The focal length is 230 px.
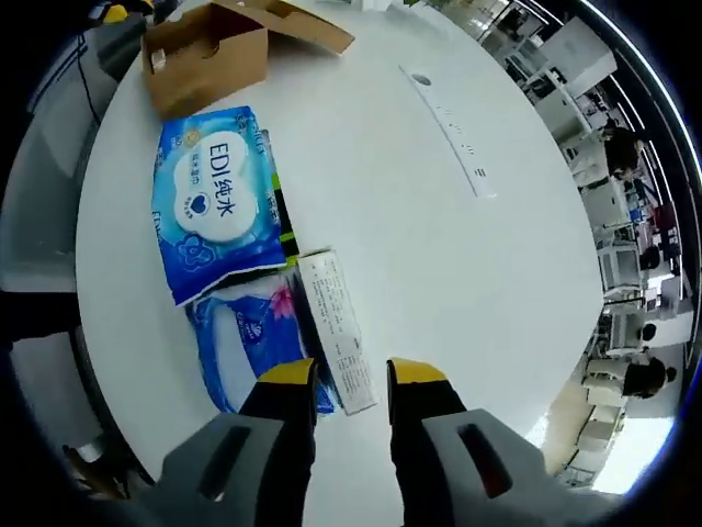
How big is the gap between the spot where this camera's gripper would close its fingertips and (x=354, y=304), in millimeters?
90

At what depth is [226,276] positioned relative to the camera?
148 mm

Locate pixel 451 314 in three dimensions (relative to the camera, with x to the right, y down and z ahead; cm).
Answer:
(11.2, 6.2, 24.0)

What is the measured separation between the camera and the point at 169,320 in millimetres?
167

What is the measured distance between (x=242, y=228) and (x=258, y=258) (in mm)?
29

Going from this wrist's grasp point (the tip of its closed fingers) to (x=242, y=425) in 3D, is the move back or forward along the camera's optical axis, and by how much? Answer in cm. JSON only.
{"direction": "back", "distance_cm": 7.5}

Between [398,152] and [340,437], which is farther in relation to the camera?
[398,152]

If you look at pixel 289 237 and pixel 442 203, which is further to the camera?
pixel 442 203

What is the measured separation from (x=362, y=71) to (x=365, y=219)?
269 millimetres

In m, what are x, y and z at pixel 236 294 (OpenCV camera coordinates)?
(-0.083, 0.025, 0.150)

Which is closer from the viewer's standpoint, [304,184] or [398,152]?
[304,184]

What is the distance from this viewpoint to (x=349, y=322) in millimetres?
150

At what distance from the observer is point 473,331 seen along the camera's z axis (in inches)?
9.62

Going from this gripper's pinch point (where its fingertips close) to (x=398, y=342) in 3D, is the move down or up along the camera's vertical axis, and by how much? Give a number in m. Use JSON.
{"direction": "down", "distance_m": 0.027}

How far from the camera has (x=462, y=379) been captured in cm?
23.0

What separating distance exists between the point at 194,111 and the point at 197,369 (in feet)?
1.00

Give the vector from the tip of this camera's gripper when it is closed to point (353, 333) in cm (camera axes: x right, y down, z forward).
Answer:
(-1.0, -0.7, 2.1)

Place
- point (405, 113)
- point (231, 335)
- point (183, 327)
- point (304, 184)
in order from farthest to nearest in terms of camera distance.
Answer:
point (405, 113)
point (304, 184)
point (183, 327)
point (231, 335)

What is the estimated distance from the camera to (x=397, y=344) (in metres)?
0.22

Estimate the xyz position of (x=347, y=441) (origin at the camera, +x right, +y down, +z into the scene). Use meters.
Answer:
(-0.005, 0.189, 0.186)

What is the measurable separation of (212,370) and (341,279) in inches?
4.42

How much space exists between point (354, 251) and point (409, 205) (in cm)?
8.6

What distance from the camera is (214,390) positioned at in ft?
0.40

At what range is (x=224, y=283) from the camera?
0.498 feet

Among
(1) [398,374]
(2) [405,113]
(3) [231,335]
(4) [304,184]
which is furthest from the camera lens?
(2) [405,113]

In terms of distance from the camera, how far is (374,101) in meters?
0.27

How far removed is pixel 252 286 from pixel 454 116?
1.296 ft
